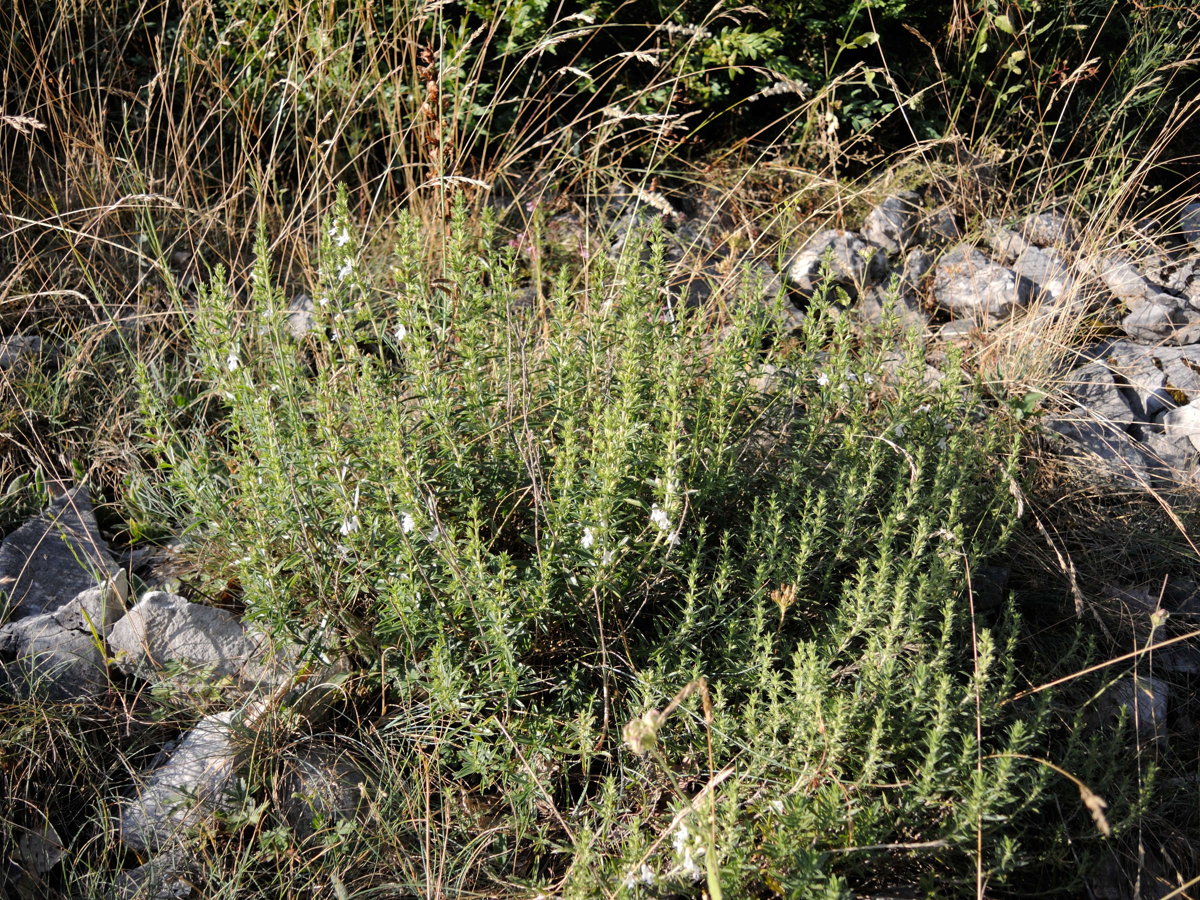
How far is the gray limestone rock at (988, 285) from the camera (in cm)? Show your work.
Endpoints: (942, 257), (1025, 306)
Real span ≈ 17.7 cm
Span in pixels = √((1025 − 942)² + (306 − 257)²) = 96 px
Focal length ≈ 970 px
Distance = focal length × real span ÷ span in pixels = 970 × 17.7 ÷ 96 = 178.8 cm
